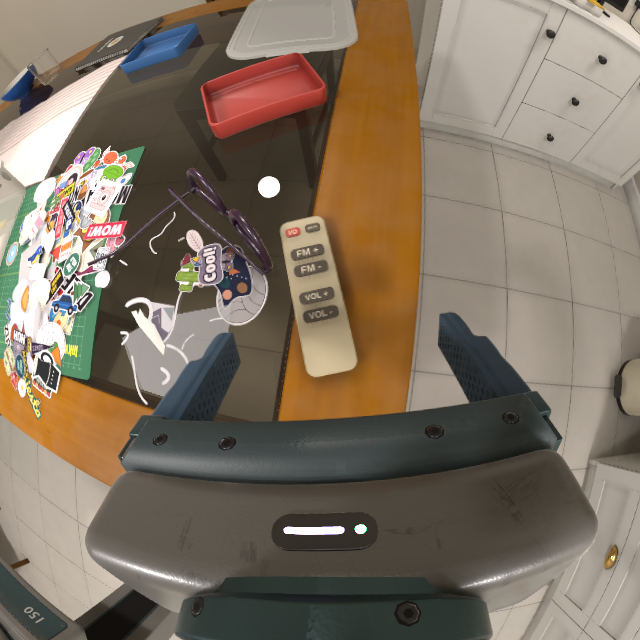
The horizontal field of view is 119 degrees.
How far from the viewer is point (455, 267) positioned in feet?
3.316

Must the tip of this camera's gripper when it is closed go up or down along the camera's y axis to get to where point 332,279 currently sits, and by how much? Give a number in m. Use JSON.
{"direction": "up", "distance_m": 0.040}

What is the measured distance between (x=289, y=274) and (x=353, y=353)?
76 millimetres

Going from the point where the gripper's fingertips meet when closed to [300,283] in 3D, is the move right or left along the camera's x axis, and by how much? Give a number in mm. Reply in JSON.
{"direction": "left", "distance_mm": 23}

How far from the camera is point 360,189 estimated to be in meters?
0.256

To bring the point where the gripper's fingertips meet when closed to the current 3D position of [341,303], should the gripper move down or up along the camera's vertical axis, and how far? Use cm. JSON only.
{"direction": "up", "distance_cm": 2.2}

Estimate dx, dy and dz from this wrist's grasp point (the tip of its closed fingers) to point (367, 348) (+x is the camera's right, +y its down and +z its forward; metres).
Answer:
(0.027, 0.011, 0.065)

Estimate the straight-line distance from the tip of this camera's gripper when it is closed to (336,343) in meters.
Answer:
0.055

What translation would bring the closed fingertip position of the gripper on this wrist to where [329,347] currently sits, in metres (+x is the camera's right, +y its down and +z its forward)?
(-0.002, 0.009, 0.055)

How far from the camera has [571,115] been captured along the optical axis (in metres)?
0.746

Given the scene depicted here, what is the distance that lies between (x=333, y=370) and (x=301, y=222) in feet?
0.391

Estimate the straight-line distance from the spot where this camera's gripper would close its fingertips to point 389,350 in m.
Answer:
0.078

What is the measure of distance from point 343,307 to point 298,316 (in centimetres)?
3.3

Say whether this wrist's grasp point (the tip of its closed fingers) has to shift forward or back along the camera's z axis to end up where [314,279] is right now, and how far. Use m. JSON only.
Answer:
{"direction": "forward", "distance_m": 0.065}

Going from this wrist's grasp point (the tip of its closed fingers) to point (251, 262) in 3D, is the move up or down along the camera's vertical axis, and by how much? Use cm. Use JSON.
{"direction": "up", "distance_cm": 5.7}

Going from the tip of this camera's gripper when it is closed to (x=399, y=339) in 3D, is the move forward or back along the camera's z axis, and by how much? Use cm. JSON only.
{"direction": "forward", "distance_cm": 6.4}

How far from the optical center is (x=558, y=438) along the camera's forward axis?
0.219 feet

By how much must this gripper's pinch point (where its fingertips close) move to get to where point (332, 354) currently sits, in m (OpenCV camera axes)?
(0.000, 0.014, 0.053)

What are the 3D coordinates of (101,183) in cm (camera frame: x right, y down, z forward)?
(-26.7, -16.7, 28.4)

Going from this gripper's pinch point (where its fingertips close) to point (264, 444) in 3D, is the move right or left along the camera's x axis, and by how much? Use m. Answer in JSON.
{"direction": "left", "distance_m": 0.022}
